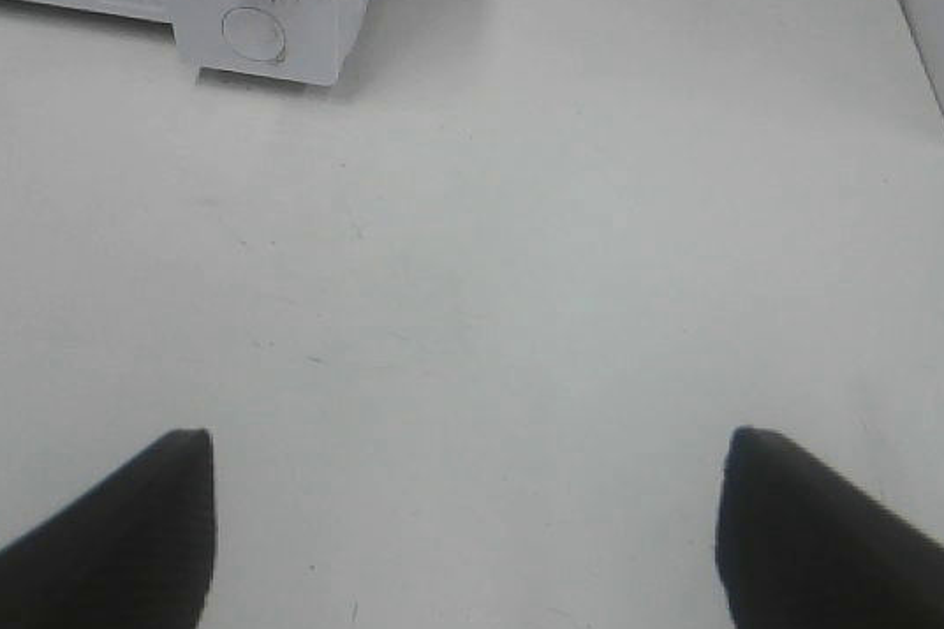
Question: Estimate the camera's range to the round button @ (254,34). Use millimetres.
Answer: 493mm

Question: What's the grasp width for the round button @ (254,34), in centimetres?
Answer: 3.4cm

